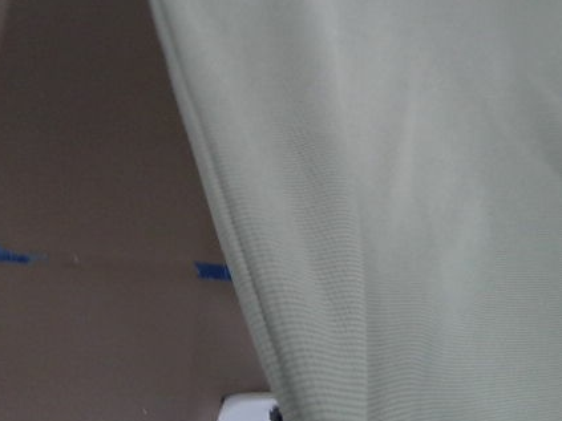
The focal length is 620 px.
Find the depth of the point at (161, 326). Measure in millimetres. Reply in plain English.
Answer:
In camera coordinates, the point at (161, 326) has a depth of 359 mm.
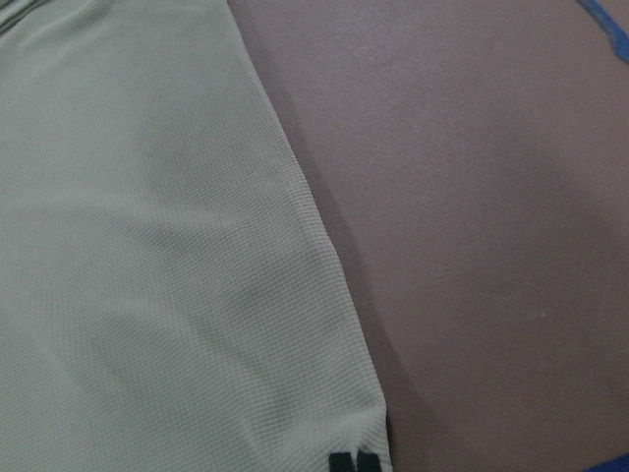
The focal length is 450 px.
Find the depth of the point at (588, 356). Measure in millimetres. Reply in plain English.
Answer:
In camera coordinates, the point at (588, 356) has a depth of 163 mm.
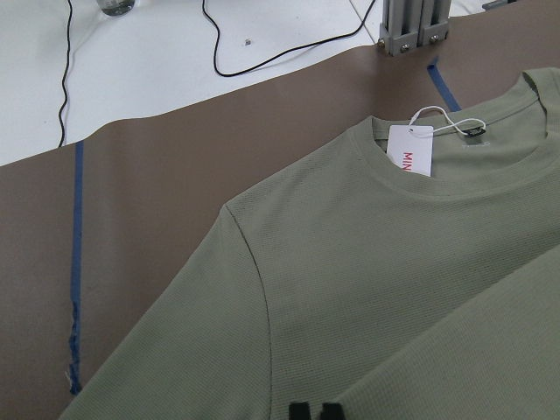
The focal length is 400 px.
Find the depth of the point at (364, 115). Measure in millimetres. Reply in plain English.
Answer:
In camera coordinates, the point at (364, 115) has a depth of 415 mm.
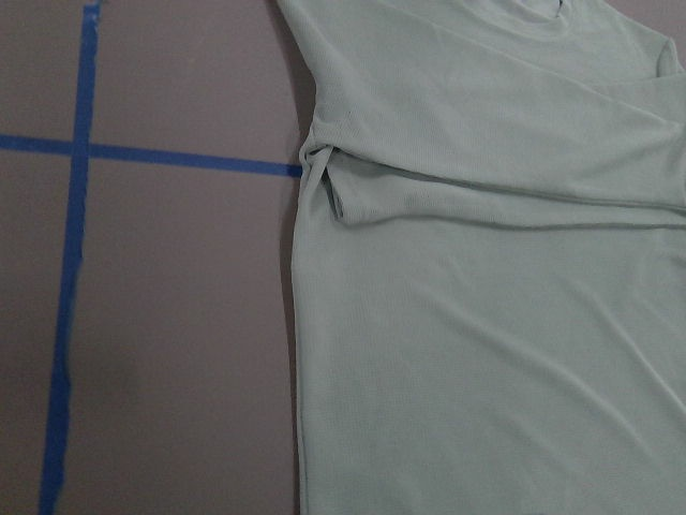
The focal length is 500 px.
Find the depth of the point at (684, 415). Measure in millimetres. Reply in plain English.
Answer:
In camera coordinates, the point at (684, 415) has a depth of 419 mm.
